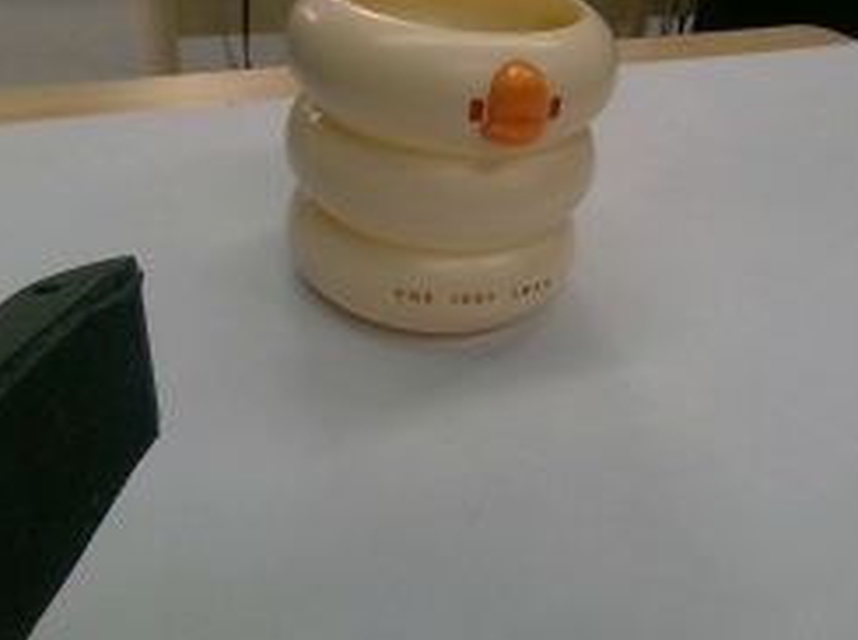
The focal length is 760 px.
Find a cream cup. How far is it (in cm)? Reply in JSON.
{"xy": [450, 57], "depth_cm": 19.9}
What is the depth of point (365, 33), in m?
0.20
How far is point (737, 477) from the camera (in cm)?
21.6
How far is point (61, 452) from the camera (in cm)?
7.3
